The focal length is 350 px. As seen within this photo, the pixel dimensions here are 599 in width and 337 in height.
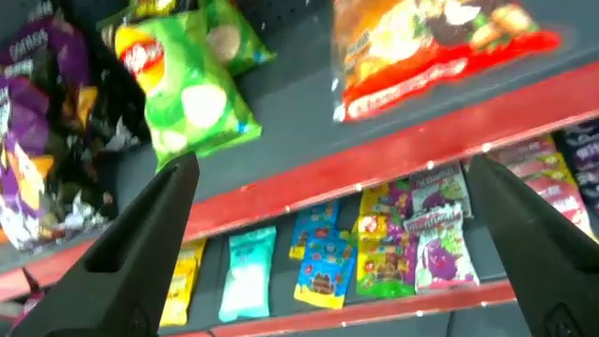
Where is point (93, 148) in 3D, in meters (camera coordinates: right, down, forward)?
(-0.292, -0.028, 0.511)

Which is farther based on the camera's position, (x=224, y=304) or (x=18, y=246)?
(x=224, y=304)

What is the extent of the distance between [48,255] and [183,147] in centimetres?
26.4

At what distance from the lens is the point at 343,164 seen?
12.56 inches

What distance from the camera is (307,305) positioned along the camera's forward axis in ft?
2.278

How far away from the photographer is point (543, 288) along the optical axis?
8.6 centimetres

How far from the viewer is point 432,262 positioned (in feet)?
1.968

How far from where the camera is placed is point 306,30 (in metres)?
0.485

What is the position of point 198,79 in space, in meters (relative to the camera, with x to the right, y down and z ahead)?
(-0.111, -0.097, 0.397)

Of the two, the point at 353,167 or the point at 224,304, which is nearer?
the point at 353,167

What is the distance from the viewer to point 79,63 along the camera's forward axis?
19.48 inches

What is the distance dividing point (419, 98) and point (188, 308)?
790 millimetres

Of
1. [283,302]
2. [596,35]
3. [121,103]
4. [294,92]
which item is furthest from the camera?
[283,302]

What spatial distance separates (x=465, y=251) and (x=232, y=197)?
16.69 inches

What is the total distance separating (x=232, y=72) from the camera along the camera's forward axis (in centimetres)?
49.9

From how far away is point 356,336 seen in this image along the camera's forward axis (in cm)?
97.8

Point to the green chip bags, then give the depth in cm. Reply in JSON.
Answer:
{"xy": [187, 90], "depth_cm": 40.1}

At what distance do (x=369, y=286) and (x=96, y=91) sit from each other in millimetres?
540
